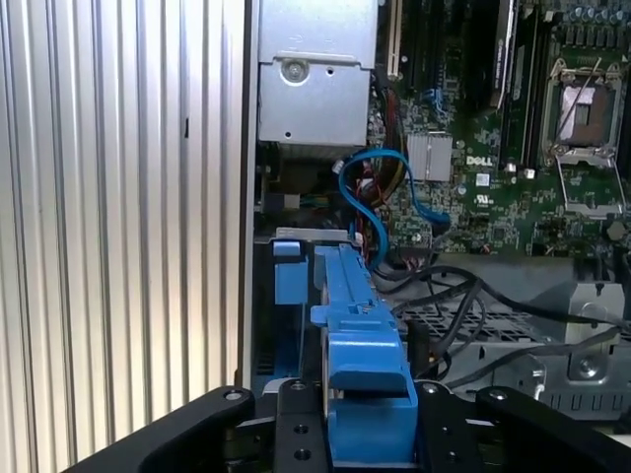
Prompt: Depth-wise, which is further back, the point at (363, 124) or the point at (209, 417)?
Response: the point at (363, 124)

Prompt: Given the point at (548, 365) and the point at (298, 433), return the one farther from the camera.
Response: the point at (548, 365)

Prompt: How much distance separates the camera from the point at (25, 326)?
Response: 15.1 inches

Prompt: Distance of the point at (231, 311) from the lens?
Response: 15.7 inches

Prompt: Quick check: how far is the point at (306, 149) from the point at (231, 311)?
Response: 8.3 inches

